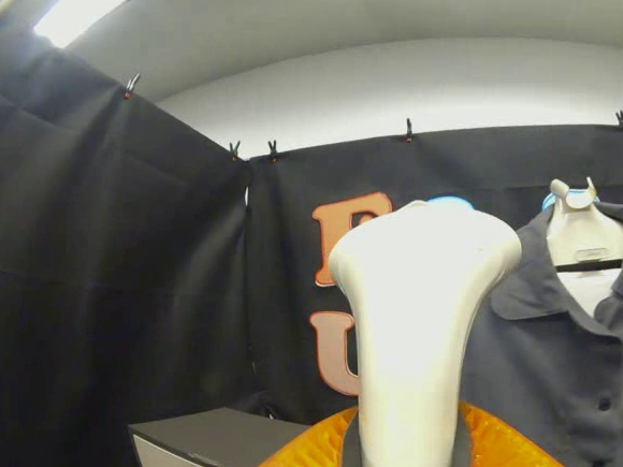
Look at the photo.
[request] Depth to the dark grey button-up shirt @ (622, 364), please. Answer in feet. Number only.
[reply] 0.8
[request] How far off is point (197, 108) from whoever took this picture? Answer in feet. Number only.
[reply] 8.7
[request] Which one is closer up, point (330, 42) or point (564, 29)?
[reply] point (564, 29)
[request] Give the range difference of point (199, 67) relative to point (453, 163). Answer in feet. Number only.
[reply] 4.6
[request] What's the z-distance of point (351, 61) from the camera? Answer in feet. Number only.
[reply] 6.8
